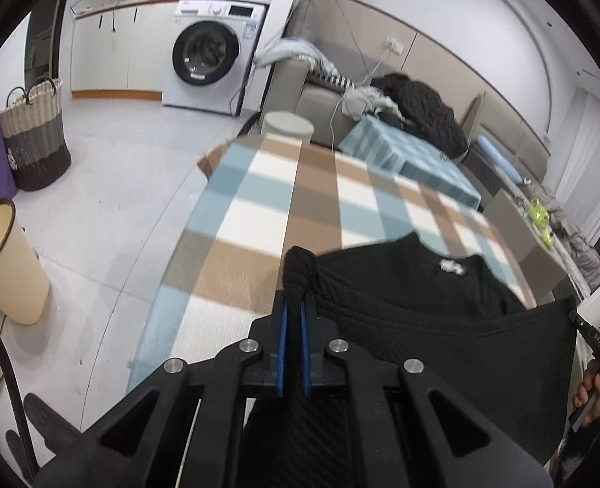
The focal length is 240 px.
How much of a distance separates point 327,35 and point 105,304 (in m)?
2.520

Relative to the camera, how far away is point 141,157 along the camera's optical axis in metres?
1.061

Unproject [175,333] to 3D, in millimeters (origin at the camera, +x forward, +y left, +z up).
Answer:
(154, 92, -67)

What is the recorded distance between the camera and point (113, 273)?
0.634 m

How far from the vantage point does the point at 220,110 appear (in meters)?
1.616

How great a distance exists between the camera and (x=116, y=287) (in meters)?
0.612

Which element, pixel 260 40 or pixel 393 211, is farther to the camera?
pixel 260 40

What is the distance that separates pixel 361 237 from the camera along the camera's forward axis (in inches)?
11.78

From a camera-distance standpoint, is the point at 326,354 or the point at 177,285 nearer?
the point at 326,354

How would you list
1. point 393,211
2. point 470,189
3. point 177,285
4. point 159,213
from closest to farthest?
1. point 177,285
2. point 393,211
3. point 159,213
4. point 470,189

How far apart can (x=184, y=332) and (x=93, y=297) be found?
701mm

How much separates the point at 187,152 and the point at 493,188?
2.710 m

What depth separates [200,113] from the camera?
5.264 ft

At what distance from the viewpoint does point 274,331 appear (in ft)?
0.292

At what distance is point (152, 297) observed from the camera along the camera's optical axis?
25.46 inches

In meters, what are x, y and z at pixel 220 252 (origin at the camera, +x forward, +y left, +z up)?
(0.218, 0.074, -0.008)

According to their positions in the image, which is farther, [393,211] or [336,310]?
[393,211]

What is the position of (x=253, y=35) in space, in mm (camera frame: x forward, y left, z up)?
(1187, 306, 1430)

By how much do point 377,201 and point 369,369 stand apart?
34.5cm

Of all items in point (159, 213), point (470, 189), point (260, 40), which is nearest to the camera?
point (159, 213)

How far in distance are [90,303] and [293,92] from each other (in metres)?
1.506

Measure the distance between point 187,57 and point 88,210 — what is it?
138.5 cm

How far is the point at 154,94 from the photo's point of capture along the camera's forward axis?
154.6 cm
